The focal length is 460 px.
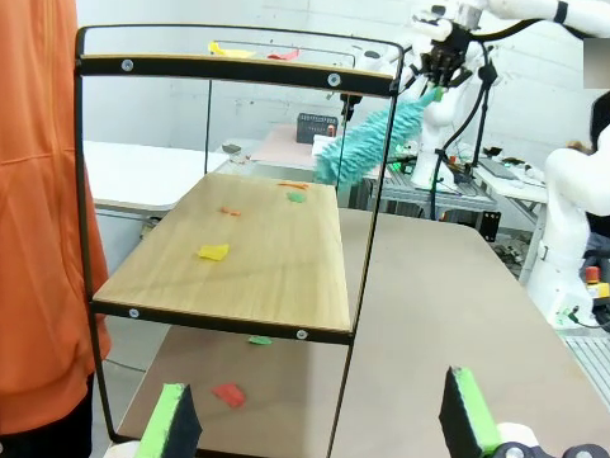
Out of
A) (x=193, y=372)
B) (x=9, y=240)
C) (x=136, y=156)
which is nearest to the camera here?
(x=9, y=240)

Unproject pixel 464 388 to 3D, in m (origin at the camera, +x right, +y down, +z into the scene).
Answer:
(0.047, 0.046, 0.123)

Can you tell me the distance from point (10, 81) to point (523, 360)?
72.1cm

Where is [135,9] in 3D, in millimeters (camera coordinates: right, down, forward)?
(-953, -1271, 2298)

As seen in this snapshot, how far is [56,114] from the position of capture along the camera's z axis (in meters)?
0.477

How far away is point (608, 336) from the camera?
3.026 ft

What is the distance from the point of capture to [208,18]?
3248mm

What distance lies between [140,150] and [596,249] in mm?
1477

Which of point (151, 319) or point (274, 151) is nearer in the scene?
point (151, 319)

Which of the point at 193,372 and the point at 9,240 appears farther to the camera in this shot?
the point at 193,372

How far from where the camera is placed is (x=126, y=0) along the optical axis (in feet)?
7.047

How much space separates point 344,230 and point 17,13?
723mm

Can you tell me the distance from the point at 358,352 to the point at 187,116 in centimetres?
328.2

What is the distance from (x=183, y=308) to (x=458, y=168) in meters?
2.233

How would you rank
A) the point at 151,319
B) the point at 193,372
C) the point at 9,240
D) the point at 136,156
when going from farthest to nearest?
the point at 136,156, the point at 193,372, the point at 9,240, the point at 151,319

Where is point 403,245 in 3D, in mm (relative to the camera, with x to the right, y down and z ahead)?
(207, 33, 941)

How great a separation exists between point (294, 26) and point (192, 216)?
3189 millimetres

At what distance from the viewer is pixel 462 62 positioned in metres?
0.880

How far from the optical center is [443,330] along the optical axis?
64.3 centimetres

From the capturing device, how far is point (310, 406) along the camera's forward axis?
47.0cm

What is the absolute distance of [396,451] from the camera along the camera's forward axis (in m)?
0.415

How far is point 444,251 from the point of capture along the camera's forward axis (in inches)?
36.87

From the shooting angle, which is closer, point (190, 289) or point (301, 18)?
point (190, 289)
